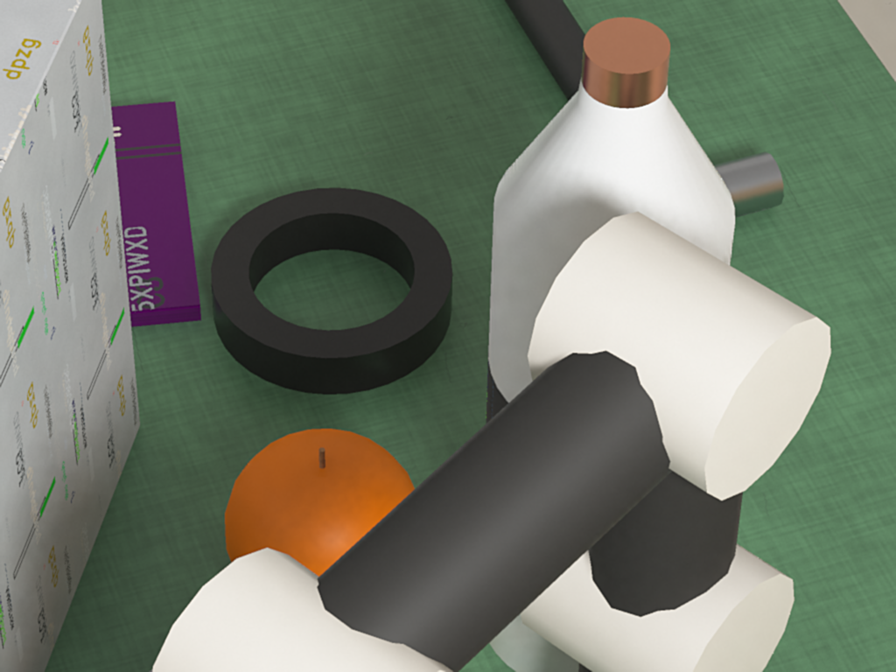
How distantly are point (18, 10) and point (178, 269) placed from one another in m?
0.282

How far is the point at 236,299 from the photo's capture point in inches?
52.05

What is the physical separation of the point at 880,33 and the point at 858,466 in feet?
4.604

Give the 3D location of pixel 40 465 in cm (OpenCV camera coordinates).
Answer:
(-16.0, 5.1, 114.7)

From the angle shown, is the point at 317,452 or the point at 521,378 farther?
the point at 317,452

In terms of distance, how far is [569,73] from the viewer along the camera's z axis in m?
1.438

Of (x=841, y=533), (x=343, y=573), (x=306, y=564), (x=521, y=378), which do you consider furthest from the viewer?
(x=841, y=533)

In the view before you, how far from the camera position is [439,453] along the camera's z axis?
50.85 inches

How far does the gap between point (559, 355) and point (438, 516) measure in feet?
0.233

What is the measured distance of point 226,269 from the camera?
1336 millimetres

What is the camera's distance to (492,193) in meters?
1.408

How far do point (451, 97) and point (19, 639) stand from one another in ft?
1.374

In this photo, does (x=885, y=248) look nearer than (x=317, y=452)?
No

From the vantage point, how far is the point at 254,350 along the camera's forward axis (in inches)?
51.62

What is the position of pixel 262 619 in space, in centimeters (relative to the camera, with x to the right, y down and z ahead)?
(-5.7, 8.7, 90.0)

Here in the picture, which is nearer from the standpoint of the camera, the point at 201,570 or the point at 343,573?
the point at 343,573

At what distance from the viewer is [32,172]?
107.1cm

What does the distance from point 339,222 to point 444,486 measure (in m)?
0.457

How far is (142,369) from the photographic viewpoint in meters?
1.324

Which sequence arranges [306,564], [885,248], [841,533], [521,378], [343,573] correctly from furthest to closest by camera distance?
[885,248] → [841,533] → [306,564] → [521,378] → [343,573]

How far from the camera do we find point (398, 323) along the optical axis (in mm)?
1313

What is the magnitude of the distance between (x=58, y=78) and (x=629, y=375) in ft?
0.908

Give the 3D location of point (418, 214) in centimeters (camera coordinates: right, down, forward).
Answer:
(-1.4, -5.6, 136.2)
